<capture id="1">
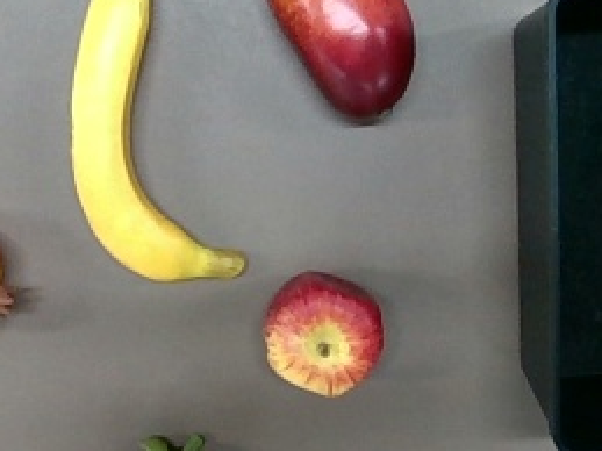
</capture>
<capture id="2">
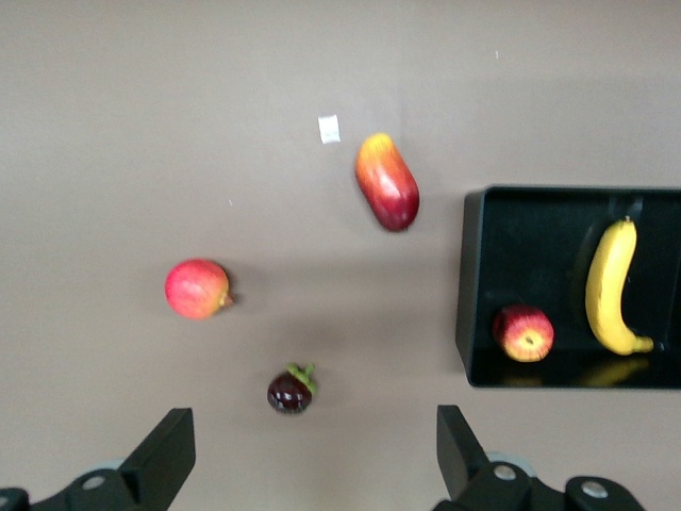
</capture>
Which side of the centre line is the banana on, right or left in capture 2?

right

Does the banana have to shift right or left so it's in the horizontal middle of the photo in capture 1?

right

